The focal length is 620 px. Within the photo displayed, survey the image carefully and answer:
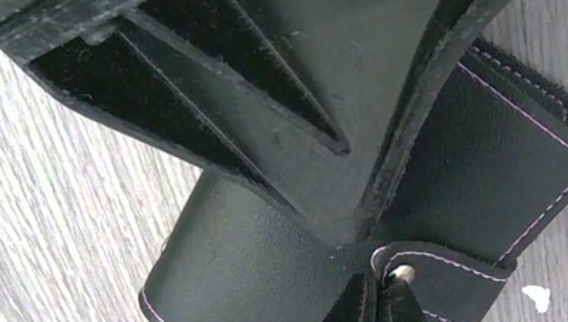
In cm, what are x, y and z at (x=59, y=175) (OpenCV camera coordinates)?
(-5.9, 0.5, 17.8)

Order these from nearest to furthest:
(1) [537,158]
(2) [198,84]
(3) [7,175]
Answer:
(2) [198,84] → (1) [537,158] → (3) [7,175]

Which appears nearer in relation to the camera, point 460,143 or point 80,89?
point 80,89

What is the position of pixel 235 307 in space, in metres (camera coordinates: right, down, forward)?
(-0.012, 0.037, 0.157)

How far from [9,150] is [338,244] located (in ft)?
0.31

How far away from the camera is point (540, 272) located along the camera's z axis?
0.16 m

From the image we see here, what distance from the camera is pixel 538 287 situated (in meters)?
0.17

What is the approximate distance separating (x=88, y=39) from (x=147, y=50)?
0.51 inches

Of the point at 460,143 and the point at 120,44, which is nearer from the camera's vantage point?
the point at 120,44

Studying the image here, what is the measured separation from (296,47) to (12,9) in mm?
37

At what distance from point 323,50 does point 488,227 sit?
7.1cm

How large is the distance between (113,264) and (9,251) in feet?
0.10

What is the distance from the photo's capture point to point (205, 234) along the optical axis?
15.3 centimetres

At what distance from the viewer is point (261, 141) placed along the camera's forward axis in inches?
4.60

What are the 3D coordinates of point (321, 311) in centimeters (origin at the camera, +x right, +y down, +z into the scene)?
(1.0, 3.8, 15.4)

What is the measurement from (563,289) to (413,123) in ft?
0.32

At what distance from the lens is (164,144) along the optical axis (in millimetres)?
109

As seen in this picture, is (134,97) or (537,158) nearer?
(134,97)

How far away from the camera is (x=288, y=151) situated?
11.7 centimetres

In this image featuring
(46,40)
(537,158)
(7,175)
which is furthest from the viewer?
(7,175)

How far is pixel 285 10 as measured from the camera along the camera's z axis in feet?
0.30

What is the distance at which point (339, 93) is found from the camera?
102mm

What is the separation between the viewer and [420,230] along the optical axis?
0.14m
